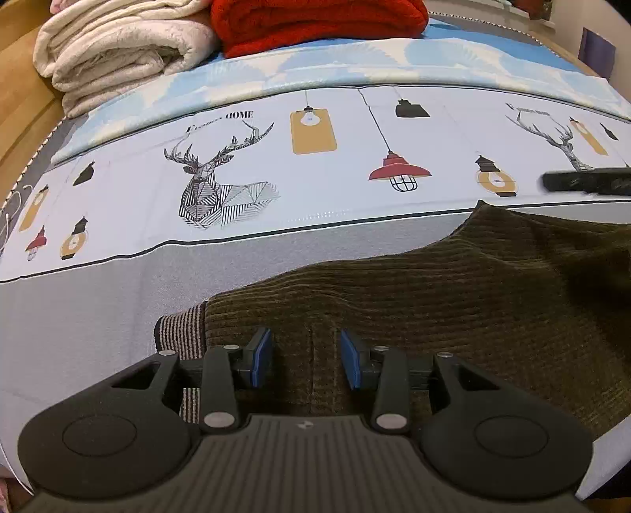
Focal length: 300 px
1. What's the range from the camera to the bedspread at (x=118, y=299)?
about 28.3 cm
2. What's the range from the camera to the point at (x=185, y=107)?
about 48.4 cm
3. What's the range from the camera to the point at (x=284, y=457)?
about 5.0 cm
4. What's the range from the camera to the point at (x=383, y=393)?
about 7.3 cm
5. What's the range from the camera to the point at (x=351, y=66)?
about 50.9 cm
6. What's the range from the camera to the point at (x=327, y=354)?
about 17.9 cm
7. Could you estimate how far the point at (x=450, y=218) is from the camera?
about 29.2 cm
